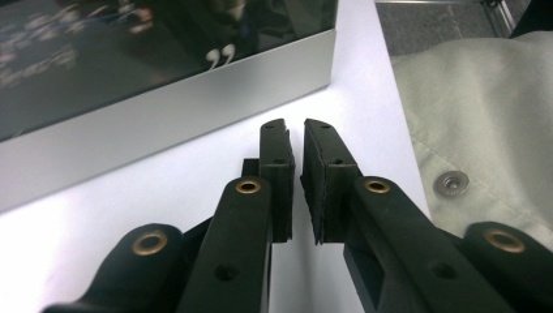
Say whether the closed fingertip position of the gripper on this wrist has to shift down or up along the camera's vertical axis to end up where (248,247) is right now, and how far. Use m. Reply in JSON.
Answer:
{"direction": "down", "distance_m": 0.022}

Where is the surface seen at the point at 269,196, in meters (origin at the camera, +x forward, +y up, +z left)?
(0.069, -0.010, 0.002)

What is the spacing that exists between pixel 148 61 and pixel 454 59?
0.257 metres

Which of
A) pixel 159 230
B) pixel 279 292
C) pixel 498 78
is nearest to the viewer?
pixel 159 230

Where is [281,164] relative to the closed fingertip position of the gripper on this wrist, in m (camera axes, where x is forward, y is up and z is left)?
(-0.031, -0.007, 0.004)

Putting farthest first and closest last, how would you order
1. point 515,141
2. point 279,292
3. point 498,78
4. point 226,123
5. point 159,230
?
point 498,78 > point 515,141 > point 226,123 > point 279,292 > point 159,230

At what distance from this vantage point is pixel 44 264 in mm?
101

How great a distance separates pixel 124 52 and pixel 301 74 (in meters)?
0.067

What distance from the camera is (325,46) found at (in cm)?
11.3

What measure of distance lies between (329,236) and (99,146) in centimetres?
9.0

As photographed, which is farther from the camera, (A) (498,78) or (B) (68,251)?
(A) (498,78)

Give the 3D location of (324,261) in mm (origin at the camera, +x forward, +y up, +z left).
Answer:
(105, -39, -18)

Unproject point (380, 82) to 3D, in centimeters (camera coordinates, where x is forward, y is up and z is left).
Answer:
(13.7, 3.6, -5.0)

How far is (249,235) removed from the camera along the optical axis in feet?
0.189

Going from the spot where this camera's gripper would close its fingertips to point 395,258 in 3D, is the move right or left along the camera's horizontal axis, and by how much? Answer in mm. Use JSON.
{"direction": "right", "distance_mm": 17}

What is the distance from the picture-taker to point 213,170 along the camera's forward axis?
117 millimetres

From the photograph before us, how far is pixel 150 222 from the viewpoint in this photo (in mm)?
107

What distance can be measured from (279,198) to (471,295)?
0.155ft

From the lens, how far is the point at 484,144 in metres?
0.206

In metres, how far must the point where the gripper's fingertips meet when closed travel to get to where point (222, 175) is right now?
0.031

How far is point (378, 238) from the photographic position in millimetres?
59

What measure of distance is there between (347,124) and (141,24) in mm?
88

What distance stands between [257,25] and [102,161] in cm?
8.0

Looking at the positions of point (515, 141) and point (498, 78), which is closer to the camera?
point (515, 141)

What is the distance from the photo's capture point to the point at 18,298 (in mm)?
97

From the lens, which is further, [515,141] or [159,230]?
[515,141]

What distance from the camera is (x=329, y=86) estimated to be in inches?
5.30
